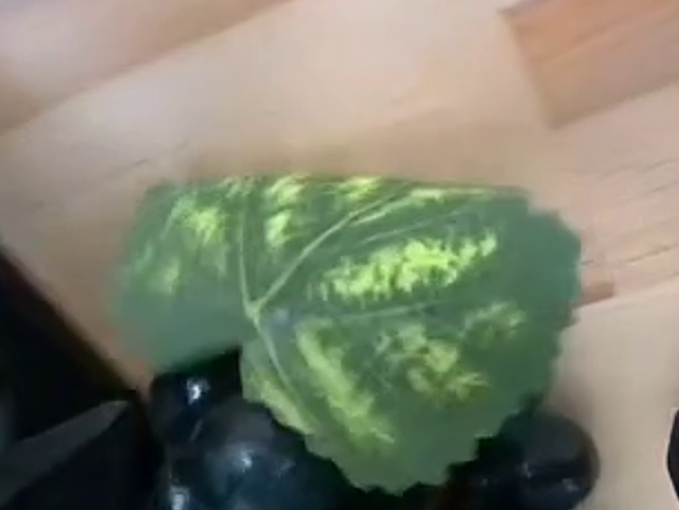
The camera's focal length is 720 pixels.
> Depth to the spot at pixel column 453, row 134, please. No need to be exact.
11 cm
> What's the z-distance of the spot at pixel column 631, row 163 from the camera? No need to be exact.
10 cm
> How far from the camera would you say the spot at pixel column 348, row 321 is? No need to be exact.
9 cm
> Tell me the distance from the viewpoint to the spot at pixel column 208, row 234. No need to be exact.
10 cm
